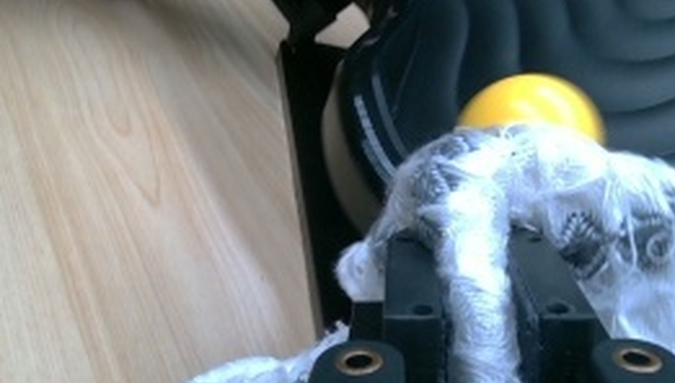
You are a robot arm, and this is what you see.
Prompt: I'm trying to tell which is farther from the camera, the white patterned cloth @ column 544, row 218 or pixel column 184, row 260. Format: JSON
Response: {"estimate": "pixel column 184, row 260"}

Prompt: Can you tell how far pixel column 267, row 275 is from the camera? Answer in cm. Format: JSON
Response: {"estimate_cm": 24.4}

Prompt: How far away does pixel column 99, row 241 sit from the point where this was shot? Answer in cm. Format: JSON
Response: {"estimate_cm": 23.7}

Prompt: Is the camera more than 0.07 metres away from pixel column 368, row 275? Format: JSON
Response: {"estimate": true}

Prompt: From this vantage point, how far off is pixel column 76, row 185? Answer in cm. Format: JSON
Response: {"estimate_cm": 25.7}

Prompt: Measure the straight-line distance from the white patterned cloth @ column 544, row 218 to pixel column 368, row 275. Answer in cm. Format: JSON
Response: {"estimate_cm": 3.4}

